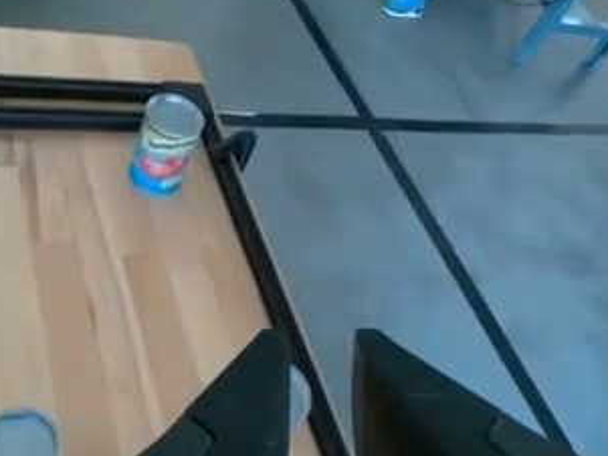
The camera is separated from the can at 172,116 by 740 mm.
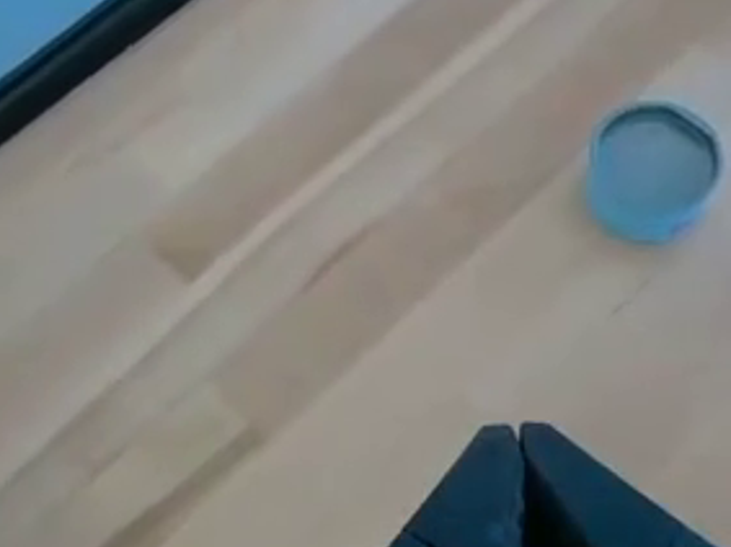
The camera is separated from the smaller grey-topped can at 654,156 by 421 mm.
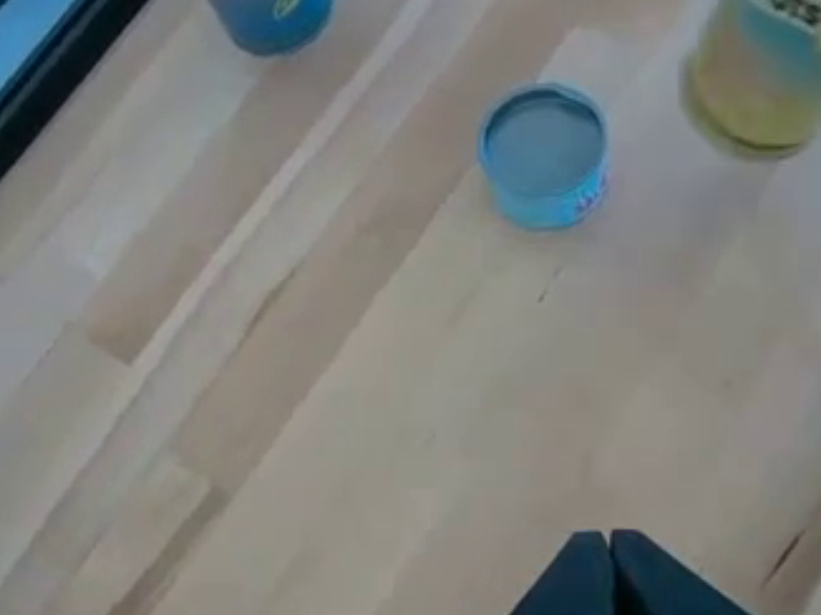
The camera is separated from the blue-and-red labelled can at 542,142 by 410 mm.
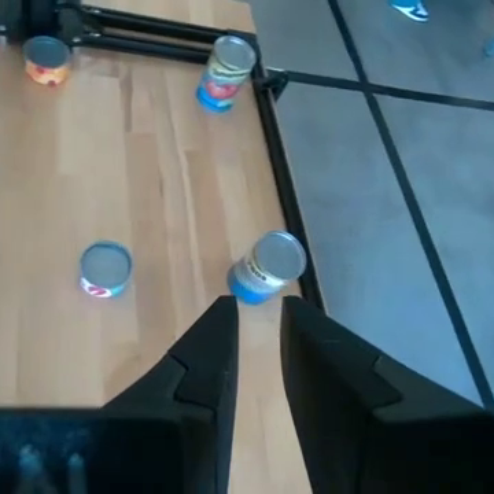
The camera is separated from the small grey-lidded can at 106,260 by 554 mm.
